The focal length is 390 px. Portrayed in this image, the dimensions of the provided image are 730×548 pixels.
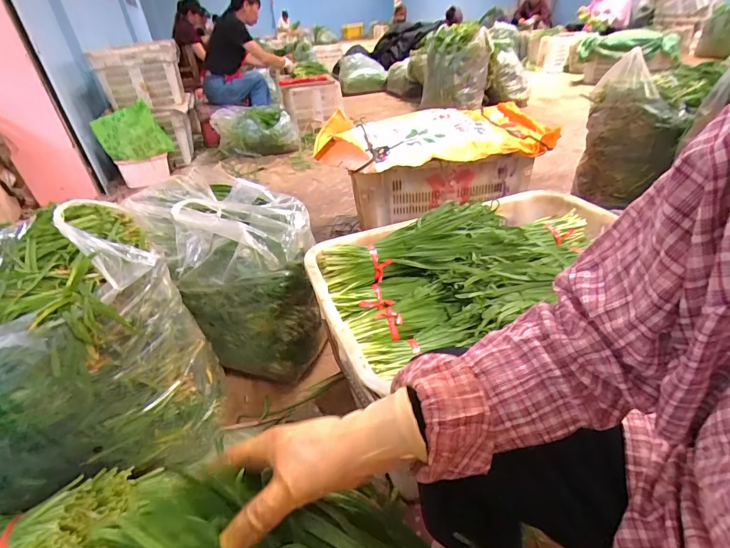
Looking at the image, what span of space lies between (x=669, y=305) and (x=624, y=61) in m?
1.36

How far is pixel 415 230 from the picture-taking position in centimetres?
85.2

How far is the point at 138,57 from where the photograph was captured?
1955 mm

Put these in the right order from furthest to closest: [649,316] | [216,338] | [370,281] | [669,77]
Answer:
[669,77] → [216,338] → [370,281] → [649,316]

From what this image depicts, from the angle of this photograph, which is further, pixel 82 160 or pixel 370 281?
pixel 82 160

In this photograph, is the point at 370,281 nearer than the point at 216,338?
Yes

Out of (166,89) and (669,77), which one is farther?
(166,89)

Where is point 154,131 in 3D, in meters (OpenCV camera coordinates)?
(-1.164, -0.788, 2.180)

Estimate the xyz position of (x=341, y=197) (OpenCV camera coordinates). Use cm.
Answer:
(-11.5, -37.1, 191.3)

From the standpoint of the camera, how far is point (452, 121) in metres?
1.47

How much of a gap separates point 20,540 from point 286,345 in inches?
20.59

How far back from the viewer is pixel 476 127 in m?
1.31

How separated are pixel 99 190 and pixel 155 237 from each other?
62.46 inches

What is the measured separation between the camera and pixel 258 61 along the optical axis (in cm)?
255.7

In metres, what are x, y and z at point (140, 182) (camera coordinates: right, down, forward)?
(-1.281, -0.521, 2.245)

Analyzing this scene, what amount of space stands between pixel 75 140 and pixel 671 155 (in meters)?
2.60

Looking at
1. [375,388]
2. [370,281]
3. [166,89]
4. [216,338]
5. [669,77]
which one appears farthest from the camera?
[166,89]

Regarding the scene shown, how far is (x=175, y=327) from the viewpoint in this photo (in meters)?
0.75

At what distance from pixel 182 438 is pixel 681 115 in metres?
1.61

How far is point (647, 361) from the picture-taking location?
0.918ft

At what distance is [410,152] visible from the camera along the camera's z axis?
4.016ft

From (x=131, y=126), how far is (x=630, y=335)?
2.40 m

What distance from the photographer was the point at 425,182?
1.28 m
